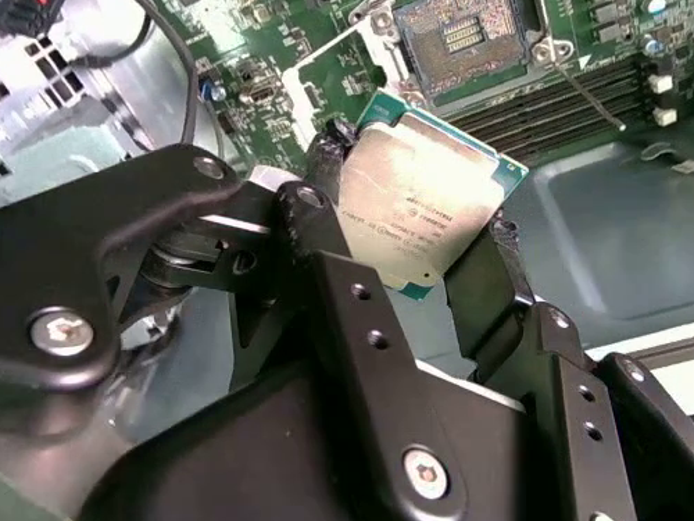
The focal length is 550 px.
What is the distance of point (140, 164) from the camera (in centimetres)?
9.7

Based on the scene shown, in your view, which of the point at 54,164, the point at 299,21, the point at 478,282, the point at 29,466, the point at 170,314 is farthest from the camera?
the point at 170,314

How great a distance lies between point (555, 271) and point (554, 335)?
0.154 m

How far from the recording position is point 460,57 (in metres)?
0.281

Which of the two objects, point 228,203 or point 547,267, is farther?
point 547,267

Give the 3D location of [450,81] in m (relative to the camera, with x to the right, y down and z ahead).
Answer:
(0.056, -0.096, 0.289)

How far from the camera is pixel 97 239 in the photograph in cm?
7.7

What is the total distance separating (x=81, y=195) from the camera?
0.084 meters

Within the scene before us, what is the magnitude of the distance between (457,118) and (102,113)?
0.182 meters

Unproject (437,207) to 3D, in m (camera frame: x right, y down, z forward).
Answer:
(0.024, -0.014, 0.145)

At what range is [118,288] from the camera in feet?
0.291

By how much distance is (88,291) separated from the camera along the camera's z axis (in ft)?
0.228

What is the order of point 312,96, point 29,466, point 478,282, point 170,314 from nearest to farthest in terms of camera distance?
point 29,466
point 478,282
point 312,96
point 170,314

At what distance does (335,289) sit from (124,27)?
0.907 ft

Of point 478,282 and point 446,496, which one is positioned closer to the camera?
point 446,496

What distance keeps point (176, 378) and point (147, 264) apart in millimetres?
231

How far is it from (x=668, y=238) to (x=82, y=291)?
0.254 meters

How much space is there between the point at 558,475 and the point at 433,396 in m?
0.021

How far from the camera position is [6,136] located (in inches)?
9.82

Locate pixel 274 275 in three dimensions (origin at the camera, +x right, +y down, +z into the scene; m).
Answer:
(-0.014, 0.003, 0.110)

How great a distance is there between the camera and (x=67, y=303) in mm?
66

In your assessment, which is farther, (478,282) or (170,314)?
(170,314)

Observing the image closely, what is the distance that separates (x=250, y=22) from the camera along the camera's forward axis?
0.279 meters
